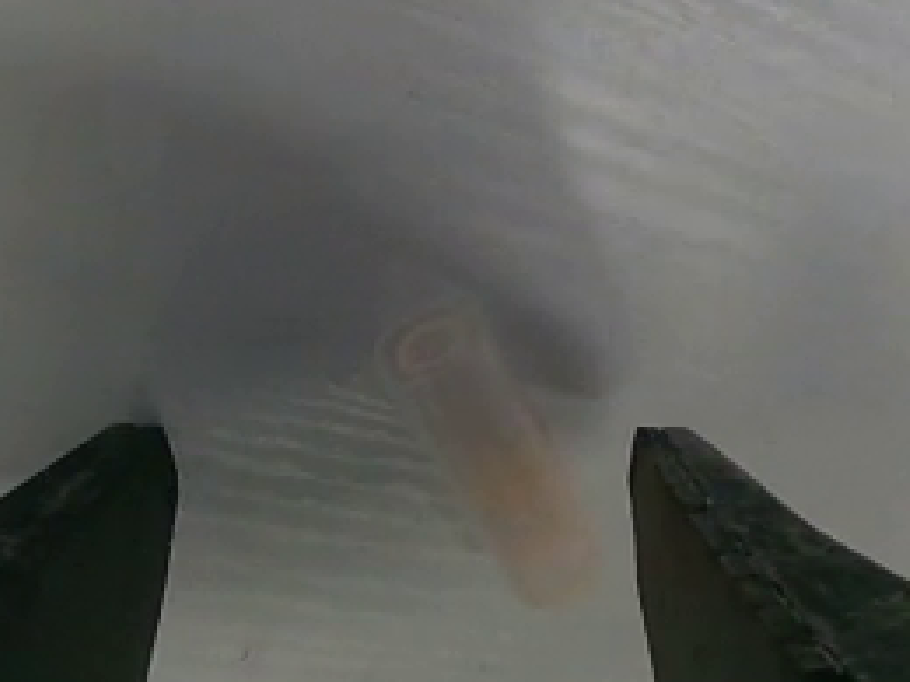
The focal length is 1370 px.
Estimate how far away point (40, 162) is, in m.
0.13
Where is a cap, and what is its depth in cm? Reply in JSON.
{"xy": [512, 477], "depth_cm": 16.1}
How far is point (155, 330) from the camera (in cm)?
14.1
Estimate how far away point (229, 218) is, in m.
0.14
